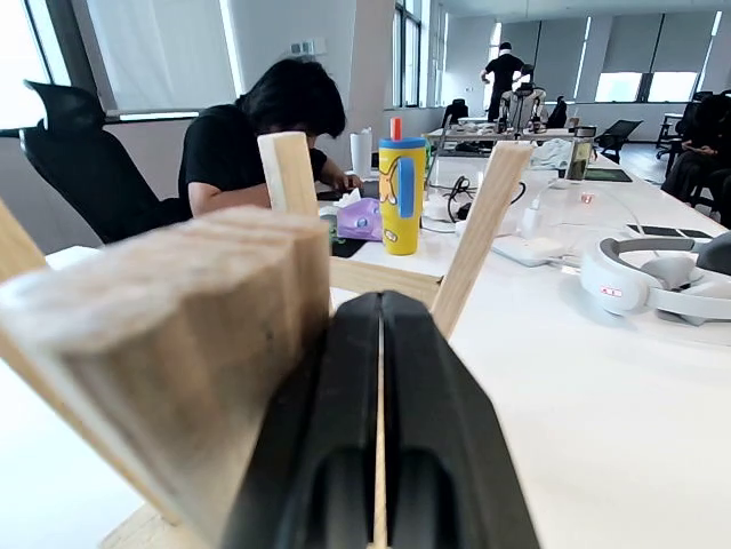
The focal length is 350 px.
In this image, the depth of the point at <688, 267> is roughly 0.492 m.
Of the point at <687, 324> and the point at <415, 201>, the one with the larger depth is the point at <415, 201>.
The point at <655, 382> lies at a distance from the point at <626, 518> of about 0.174 m.
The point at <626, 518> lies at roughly 0.233 m from the camera.
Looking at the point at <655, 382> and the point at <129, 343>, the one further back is the point at <655, 382>.
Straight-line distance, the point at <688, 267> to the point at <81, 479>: 0.735 m.
